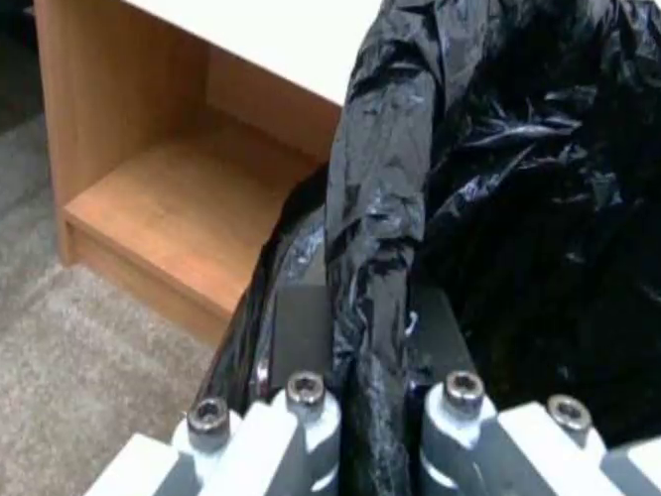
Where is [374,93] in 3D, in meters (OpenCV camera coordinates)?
(0.010, -0.027, 0.117)

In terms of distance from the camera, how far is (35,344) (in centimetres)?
50.2

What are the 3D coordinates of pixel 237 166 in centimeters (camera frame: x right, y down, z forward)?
(-13.2, -8.6, 68.0)

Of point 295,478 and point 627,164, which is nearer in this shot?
point 295,478

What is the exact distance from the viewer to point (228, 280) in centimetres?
53.4

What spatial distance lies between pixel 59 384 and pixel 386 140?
1.597ft

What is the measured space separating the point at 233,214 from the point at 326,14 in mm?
301

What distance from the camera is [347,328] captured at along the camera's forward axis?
100 millimetres

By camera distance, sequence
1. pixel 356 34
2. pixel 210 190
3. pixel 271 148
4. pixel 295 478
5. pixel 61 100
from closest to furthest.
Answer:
pixel 295 478
pixel 356 34
pixel 61 100
pixel 210 190
pixel 271 148

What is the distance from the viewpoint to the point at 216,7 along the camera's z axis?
1.240ft

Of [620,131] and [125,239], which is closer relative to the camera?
[620,131]

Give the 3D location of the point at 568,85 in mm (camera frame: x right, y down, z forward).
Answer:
(81, -42, 173)

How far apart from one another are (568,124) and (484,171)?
0.034m

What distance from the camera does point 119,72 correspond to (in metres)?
0.564

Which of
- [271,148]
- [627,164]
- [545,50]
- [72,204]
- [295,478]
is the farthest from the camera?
[271,148]

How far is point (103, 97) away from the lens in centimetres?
55.2

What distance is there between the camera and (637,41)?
169 millimetres

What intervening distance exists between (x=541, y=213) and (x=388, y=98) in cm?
10.1

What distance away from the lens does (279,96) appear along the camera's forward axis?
2.422ft

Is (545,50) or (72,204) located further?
(72,204)

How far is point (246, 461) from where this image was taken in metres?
0.075

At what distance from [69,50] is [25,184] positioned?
251 mm

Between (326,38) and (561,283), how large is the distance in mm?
219
